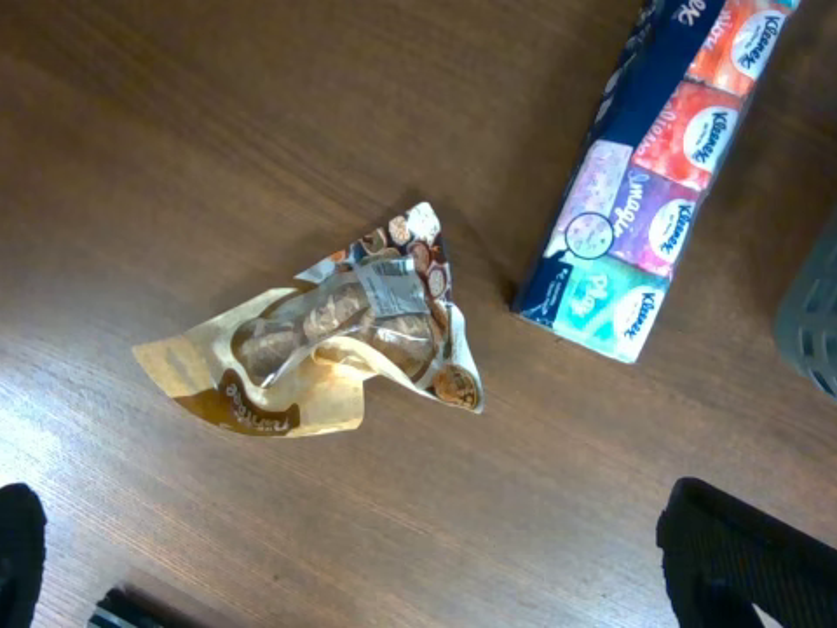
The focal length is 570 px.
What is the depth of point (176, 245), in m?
0.398
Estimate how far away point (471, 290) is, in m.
0.386
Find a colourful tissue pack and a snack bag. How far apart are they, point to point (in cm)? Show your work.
Colourful tissue pack: pixel (700, 46), depth ≈ 31.1 cm
Snack bag: pixel (265, 368), depth ≈ 35.6 cm
Offset in the image plane ≈ 30.9 cm
Depth offset = 35.6 - 31.1 = 4.5 cm
Distance = √(offset in the image plane² + depth offset²) = √(30.9² + 4.5²) = 31.2 cm
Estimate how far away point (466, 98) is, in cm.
37.9
